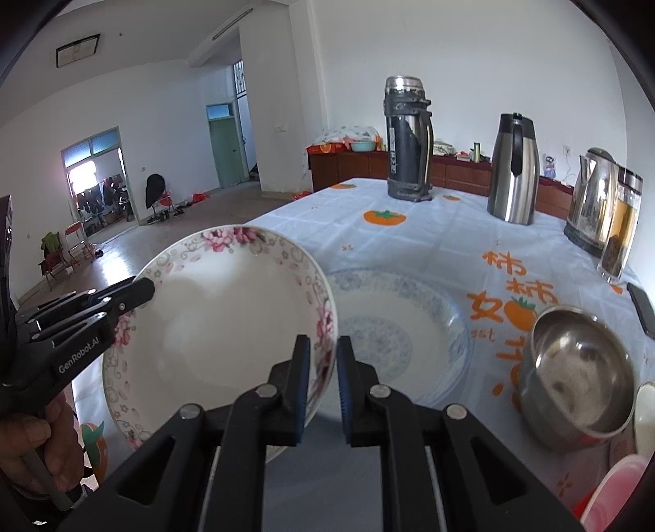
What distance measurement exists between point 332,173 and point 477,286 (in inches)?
103.19

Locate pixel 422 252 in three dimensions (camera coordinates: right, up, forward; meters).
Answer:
(0.155, 0.042, 0.357)

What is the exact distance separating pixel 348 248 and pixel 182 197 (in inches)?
220.41

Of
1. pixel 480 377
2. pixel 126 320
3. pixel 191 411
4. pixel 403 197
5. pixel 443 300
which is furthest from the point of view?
pixel 403 197

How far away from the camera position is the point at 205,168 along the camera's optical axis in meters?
4.99

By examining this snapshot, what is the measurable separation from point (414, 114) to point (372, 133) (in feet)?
7.74

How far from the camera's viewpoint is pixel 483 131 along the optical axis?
66.92 inches

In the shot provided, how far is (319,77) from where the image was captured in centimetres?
240.0

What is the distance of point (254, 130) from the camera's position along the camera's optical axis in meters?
3.56

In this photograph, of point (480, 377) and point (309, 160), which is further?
point (309, 160)

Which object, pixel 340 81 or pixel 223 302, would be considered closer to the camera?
pixel 223 302

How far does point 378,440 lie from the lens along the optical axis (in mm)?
63

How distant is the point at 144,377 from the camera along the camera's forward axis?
0.459 ft

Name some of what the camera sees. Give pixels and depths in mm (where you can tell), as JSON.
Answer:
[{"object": "steel bowl", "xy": [581, 380]}, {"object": "blue-patterned plate", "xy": [401, 332], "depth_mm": 224}]

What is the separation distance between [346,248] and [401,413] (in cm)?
33.7

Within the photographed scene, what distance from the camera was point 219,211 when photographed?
3.79m

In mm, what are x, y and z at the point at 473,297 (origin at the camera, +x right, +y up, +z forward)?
(181, -21, 255)

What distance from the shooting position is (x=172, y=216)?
13.686 feet
